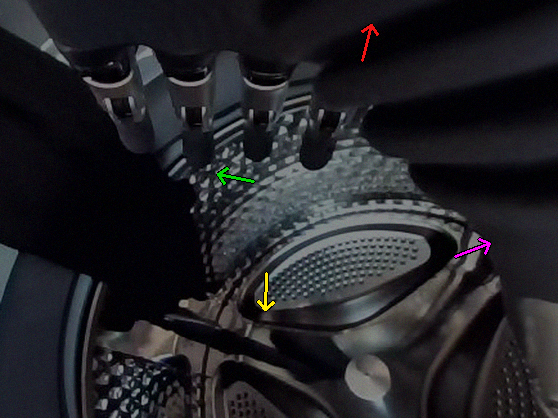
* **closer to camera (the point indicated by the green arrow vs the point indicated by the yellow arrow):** point indicated by the green arrow
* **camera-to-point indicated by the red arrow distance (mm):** 46
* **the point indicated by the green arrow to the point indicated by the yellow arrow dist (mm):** 275
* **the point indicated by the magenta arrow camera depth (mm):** 62
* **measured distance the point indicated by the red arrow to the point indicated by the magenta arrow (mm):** 38
